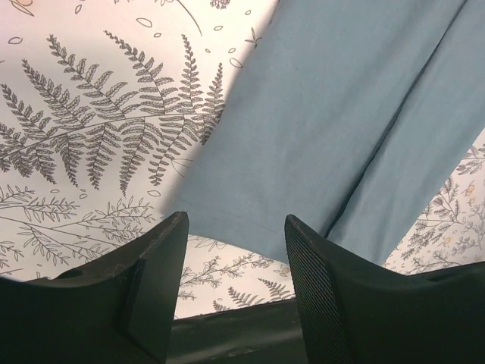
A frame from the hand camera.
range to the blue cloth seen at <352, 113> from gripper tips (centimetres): 14.9
